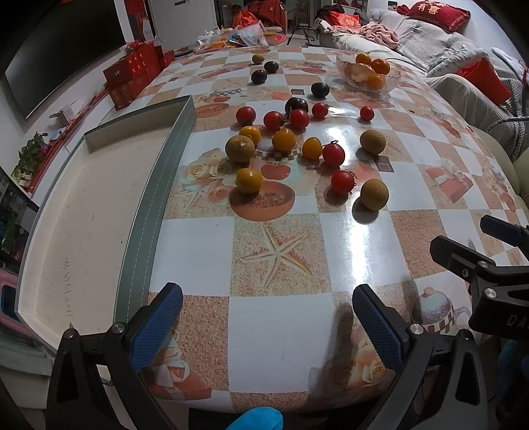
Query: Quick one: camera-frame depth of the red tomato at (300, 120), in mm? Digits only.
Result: 194
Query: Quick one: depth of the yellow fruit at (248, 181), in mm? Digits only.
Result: 152
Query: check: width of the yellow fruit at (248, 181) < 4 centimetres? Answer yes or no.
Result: yes
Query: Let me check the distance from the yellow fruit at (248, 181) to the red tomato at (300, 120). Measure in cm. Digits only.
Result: 10.2
